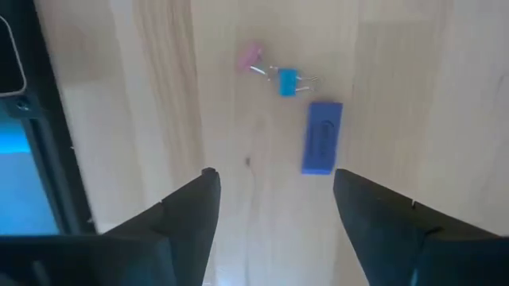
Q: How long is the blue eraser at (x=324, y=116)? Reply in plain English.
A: Roughly 0.046 m.
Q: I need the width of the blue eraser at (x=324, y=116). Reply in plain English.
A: Looks like 0.020 m.
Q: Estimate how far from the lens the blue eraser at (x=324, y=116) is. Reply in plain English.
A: The camera is 0.155 m from the blue eraser at (x=324, y=116).
